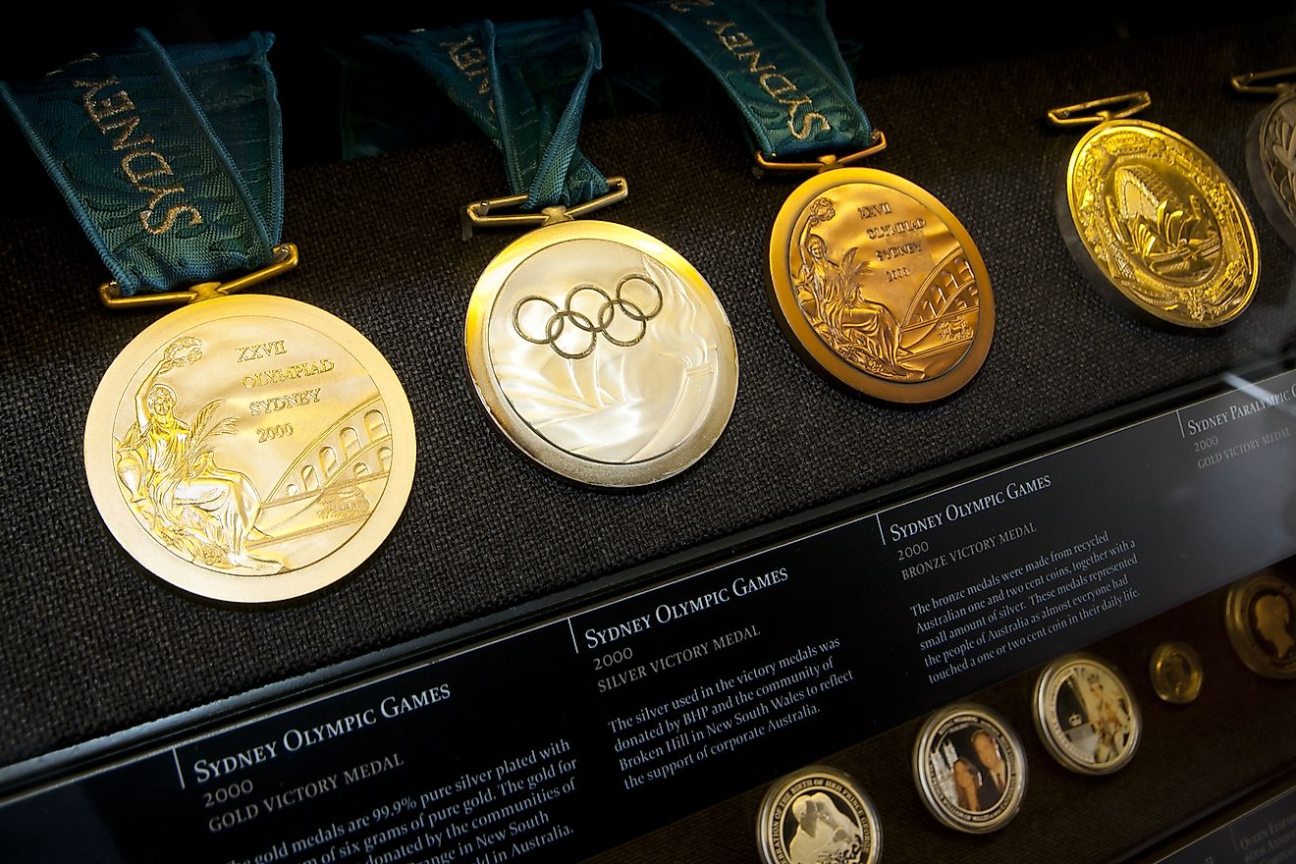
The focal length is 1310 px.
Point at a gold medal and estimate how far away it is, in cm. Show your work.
Pixel: (249, 449)
Opposite edges: (85, 443), (412, 454)
Apparent size = √((412 - 85)² + (454 - 443)²) = 327 px
True size ≈ 7.0 cm
Distance from the camera = focal length · true size / apparent size = 1310 · 7.0 / 327 = 28.0 cm
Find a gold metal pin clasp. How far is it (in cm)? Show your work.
Pixel: (205, 288)
Opposite edges: (104, 303), (296, 264)
Apparent size = √((296 - 104)² + (303 - 264)²) = 196 px
True size ≈ 4.3 cm
Distance from the camera = focal length · true size / apparent size = 1310 · 4.3 / 196 = 28.7 cm
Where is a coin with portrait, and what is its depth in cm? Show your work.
Pixel: (970, 769)
Opposite edges: (948, 706), (991, 831)
Apparent size = √((991 - 948)² + (831 - 706)²) = 132 px
True size ≈ 3.3 cm
Distance from the camera = focal length · true size / apparent size = 1310 · 3.3 / 132 = 32.8 cm
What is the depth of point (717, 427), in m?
0.31
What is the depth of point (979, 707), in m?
0.33
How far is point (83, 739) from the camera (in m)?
0.27
